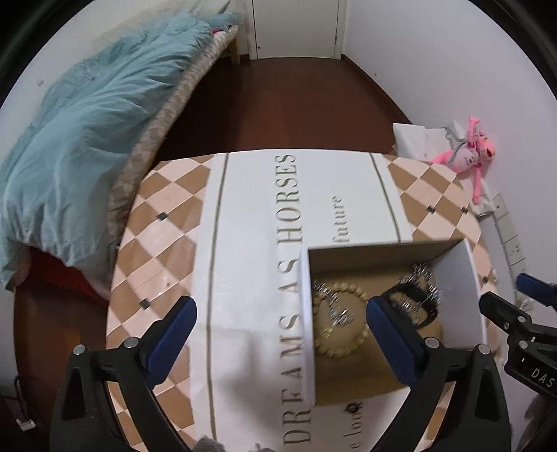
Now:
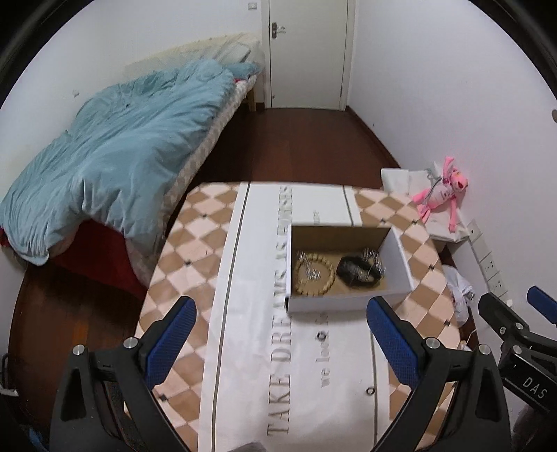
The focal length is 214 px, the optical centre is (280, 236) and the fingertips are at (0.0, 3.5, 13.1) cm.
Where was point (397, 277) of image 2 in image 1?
[460, 310]
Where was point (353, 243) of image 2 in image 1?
[398, 260]
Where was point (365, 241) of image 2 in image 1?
[420, 255]
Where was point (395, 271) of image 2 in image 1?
[458, 299]
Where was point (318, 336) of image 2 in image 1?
[348, 408]
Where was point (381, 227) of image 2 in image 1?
[446, 238]
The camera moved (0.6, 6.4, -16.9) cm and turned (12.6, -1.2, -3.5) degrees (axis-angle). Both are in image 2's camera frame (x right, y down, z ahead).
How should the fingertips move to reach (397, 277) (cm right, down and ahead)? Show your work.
Match in image 1: (460, 310)
Lens distortion: too large to triangulate
Depth ≈ 29.5 cm
Right of the camera ≈ 18.4 cm
Down from the camera ≈ 6.4 cm
From the fingertips = (right, down, depth) - fingertips = (18.4, 6.4, 29.5) - (0.0, 3.5, 13.1) = (18.4, 2.9, 16.4) cm
If I closed now, would that point be between the fingertips? no
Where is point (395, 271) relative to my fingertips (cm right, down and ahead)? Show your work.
Match in image 1: (458, 299)
Lens distortion: too large to triangulate
Depth ≈ 30.4 cm
Right of the camera ≈ 18.4 cm
Down from the camera ≈ 5.5 cm
From the fingertips = (right, down, depth) - fingertips = (18.4, 5.5, 30.4) - (0.0, 3.5, 13.1) = (18.4, 2.0, 17.3) cm
If I closed now, would that point be between the fingertips? no
